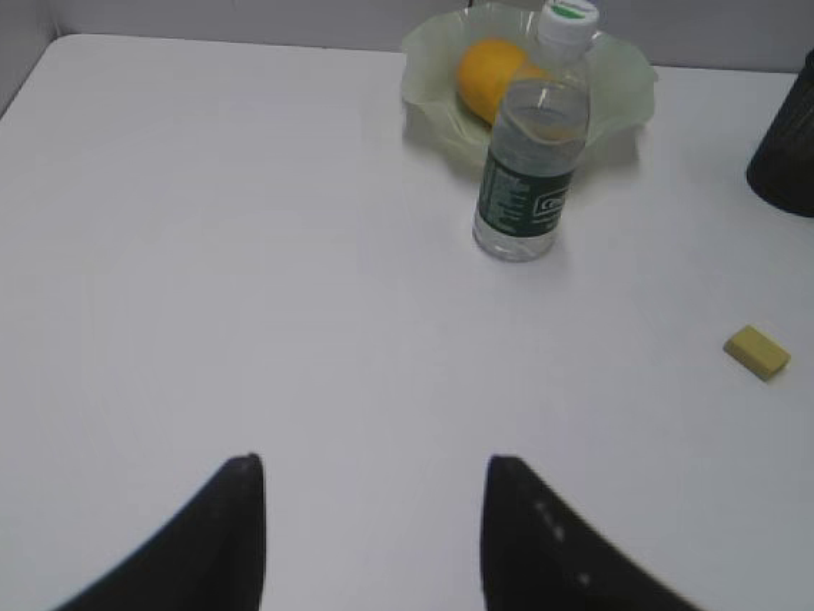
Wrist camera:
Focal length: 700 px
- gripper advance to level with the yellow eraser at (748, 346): 31 centimeters
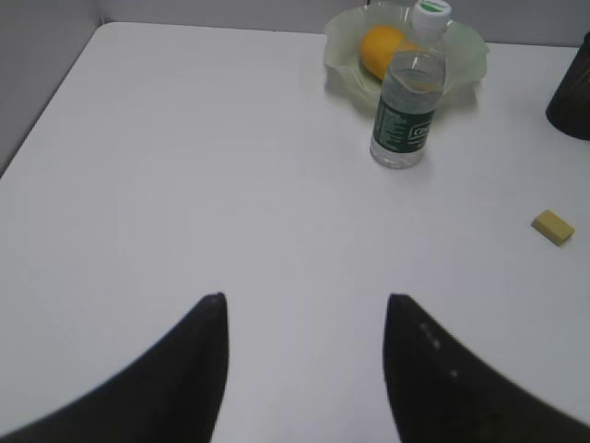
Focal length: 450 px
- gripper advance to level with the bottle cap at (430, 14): 32 centimeters
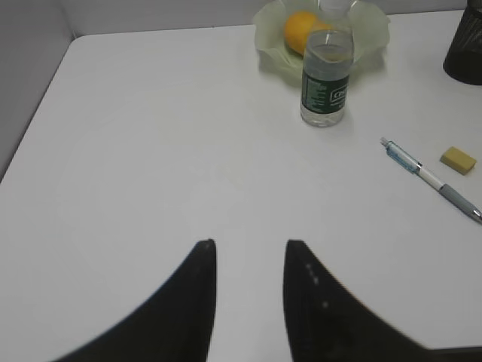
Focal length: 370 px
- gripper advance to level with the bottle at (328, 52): 34 centimeters
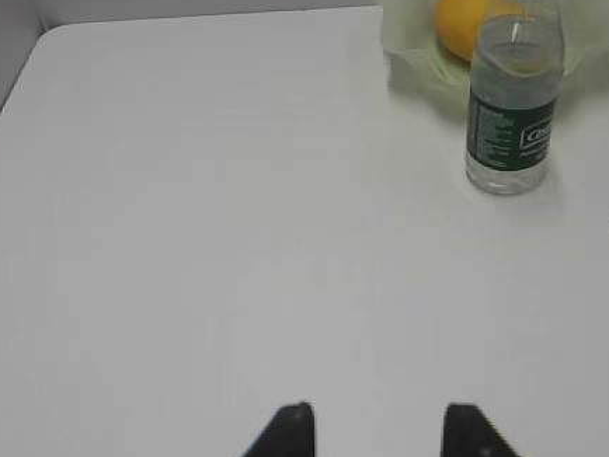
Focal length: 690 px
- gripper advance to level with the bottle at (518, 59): 34 centimeters
